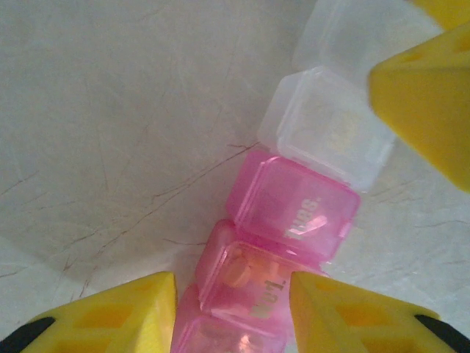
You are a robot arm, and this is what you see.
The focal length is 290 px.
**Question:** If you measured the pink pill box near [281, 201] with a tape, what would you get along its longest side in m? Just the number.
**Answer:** 0.042

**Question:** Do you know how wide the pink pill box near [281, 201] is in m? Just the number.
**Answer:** 0.025

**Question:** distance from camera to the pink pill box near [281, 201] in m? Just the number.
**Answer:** 0.090

